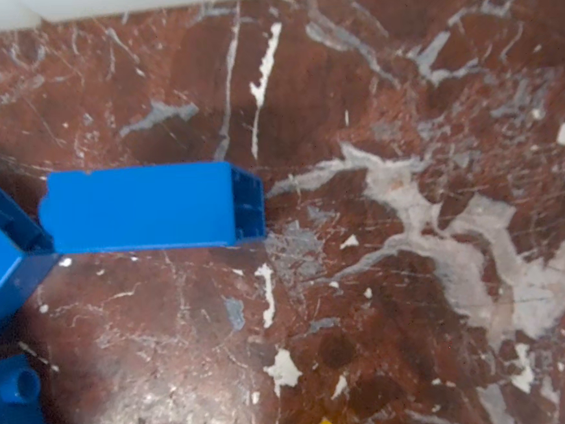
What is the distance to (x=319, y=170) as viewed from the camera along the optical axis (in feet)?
0.391

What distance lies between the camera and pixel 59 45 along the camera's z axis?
13.2cm

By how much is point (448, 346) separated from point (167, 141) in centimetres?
9.2

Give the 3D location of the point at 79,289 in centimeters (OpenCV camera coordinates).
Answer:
(-5.7, 2.2, 13.0)

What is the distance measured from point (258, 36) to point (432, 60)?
0.045m

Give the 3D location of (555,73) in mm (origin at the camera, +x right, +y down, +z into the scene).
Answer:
(69, -32, 110)

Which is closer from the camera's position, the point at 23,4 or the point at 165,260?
the point at 23,4

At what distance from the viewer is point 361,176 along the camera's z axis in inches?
4.62

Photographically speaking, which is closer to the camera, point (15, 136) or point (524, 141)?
point (524, 141)

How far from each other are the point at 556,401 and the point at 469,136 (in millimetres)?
71

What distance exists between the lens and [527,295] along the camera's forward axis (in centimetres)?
10.9

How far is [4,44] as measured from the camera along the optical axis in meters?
0.134

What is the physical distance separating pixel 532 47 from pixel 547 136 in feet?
0.069

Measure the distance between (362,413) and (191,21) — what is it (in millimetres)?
108

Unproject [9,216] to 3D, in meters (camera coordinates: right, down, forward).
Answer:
(-0.071, 0.002, 0.126)

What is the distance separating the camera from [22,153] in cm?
13.3

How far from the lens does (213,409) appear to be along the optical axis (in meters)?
0.123

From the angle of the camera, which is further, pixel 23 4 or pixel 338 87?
pixel 338 87

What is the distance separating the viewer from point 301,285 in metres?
0.119

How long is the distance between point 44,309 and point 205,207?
0.072 m

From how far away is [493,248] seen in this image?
11.1 centimetres
